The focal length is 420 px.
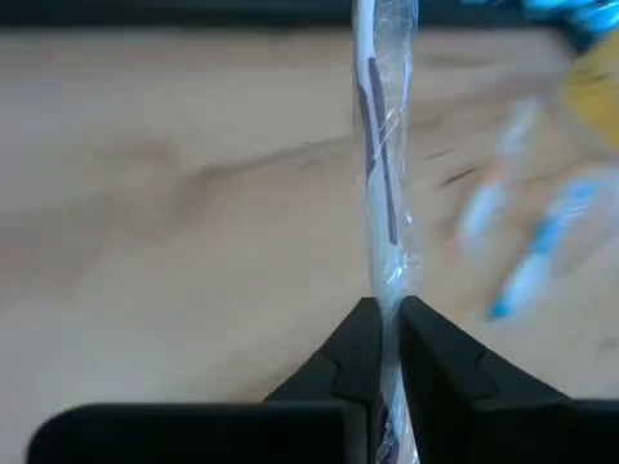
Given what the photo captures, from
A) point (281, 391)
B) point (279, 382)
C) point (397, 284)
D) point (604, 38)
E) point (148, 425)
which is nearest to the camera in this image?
point (148, 425)

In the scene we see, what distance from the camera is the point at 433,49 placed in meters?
0.367

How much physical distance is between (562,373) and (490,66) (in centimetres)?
29.5

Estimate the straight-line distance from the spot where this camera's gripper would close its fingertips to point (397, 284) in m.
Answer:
0.009

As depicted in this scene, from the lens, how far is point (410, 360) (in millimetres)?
85

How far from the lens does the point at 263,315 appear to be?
19.2cm

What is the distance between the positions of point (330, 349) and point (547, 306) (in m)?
0.245

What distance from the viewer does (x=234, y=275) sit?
0.196m

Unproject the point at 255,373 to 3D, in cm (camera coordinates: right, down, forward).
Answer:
(-2.2, 5.9, 17.8)

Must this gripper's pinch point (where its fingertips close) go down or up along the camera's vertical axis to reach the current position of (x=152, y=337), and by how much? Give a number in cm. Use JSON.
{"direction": "down", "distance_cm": 2.2}

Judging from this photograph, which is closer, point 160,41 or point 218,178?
point 218,178

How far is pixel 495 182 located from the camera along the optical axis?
1.005 ft

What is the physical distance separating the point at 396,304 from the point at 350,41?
0.271 metres

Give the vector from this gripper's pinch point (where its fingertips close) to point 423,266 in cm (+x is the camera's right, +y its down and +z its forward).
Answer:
(4.5, 0.0, 13.2)

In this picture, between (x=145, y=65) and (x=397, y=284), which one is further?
(x=145, y=65)

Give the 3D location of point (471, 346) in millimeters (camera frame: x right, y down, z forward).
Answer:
(30, 21, 74)

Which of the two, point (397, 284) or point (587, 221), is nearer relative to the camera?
point (397, 284)

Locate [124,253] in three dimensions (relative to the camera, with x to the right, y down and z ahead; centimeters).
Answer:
(-7.7, 0.9, 18.4)

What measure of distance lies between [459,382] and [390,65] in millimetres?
104

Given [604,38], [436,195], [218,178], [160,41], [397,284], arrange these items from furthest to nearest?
[604,38] → [436,195] → [160,41] → [218,178] → [397,284]

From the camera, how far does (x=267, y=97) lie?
0.261 meters

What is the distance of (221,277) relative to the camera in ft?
0.636

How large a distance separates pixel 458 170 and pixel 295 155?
126mm

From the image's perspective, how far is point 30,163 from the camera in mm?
189

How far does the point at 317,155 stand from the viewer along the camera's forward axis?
0.252 meters

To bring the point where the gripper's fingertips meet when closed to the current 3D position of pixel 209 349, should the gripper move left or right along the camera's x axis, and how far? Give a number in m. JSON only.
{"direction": "left", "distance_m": 0.062}

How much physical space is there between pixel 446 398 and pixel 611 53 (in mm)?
429
